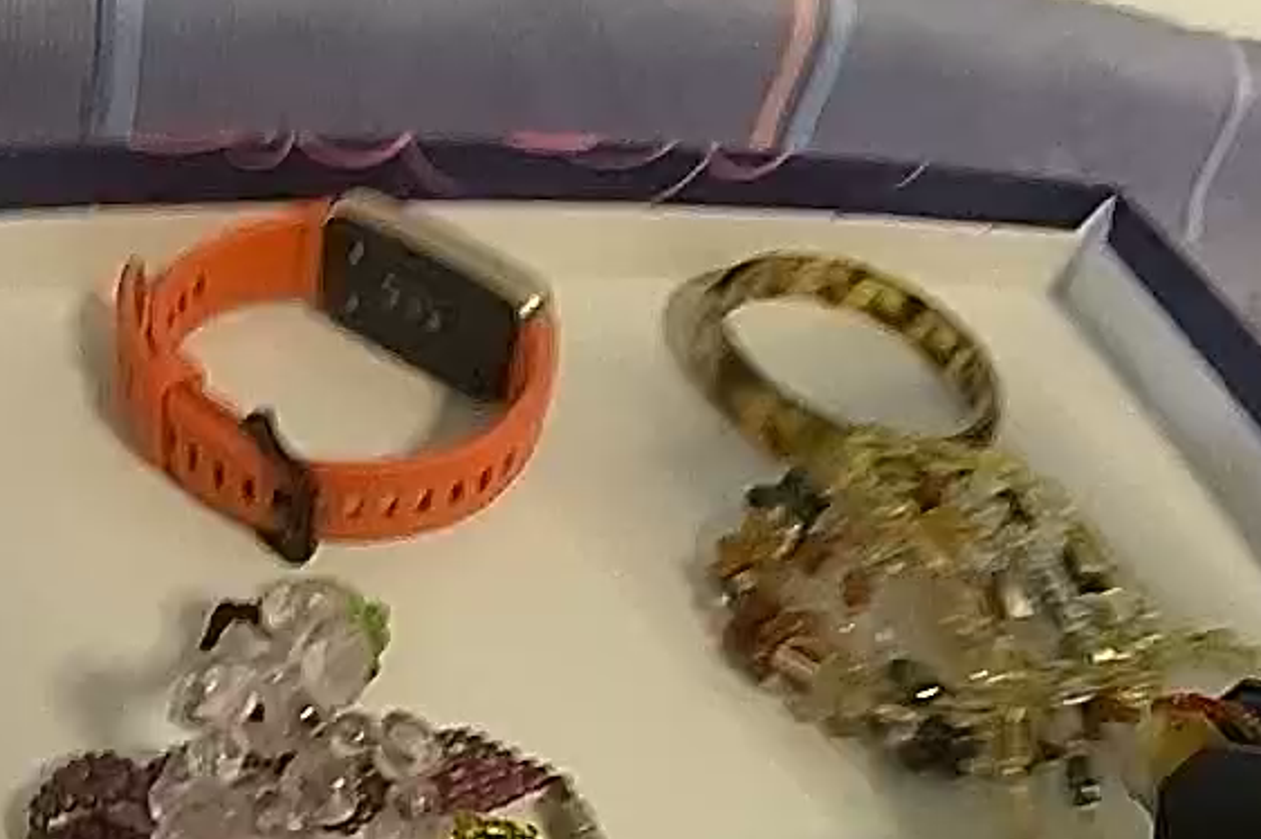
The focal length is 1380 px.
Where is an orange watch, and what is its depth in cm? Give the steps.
Location: (422, 292)
Endpoints: (123, 429), (554, 320)
Size in the image = √((554 − 123)² + (429 − 320)²) = 445 px
Physical size ≈ 6.9 cm
Distance from the camera = focal length × physical size ÷ size in the image = 1380 × 6.9 ÷ 445 = 21.4 cm
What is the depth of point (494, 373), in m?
0.223
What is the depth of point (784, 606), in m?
0.201
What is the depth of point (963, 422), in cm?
25.1
